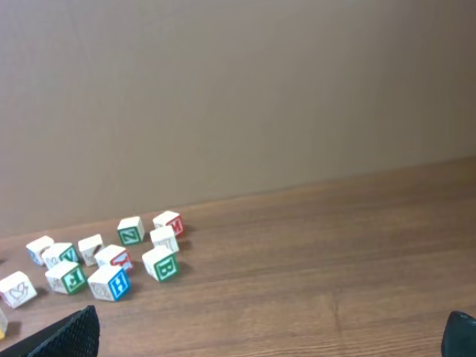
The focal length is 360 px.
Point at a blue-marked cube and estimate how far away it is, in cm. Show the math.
Position in the image: (109, 281)
Edge pixels: (109, 266), (109, 300)
Apparent size = 300 − 266 = 34 px
Actual size ≈ 4.0 cm
Depth = focal length × actual size ÷ apparent size = 360 × 4.0 ÷ 34 = 42.4 cm
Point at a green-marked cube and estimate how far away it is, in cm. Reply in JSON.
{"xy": [131, 229], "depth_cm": 53.1}
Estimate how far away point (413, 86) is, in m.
0.588
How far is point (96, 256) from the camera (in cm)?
46.2
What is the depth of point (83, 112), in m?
0.568
